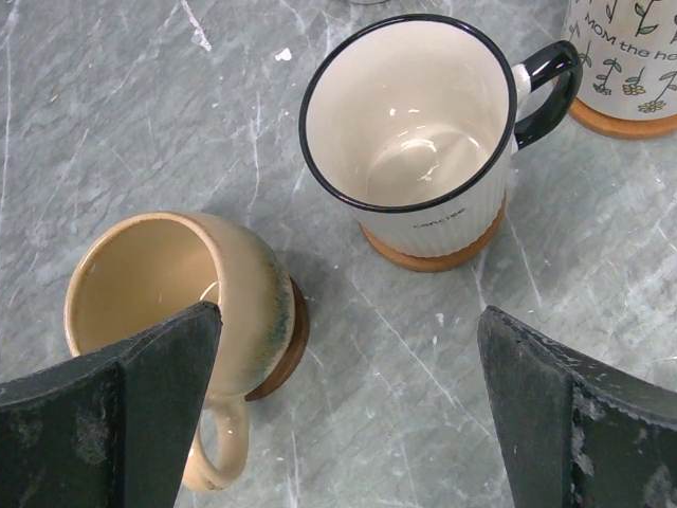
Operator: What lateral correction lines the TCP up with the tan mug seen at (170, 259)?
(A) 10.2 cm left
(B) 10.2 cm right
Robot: (A) 10.2 cm left
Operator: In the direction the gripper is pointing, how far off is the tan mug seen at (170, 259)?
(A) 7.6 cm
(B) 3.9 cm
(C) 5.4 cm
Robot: (A) 7.6 cm
